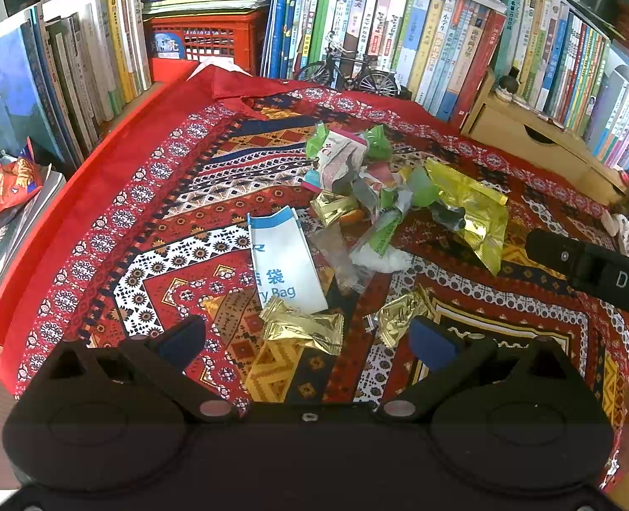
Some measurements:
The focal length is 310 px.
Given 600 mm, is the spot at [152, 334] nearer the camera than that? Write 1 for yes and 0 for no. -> 1
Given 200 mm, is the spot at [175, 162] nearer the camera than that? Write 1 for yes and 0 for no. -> 0
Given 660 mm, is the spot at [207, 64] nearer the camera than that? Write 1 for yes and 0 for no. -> 1
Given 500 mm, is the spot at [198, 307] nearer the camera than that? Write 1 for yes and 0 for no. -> 1
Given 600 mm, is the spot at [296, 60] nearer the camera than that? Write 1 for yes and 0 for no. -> 1
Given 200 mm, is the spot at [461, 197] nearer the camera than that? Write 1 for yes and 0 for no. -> 0
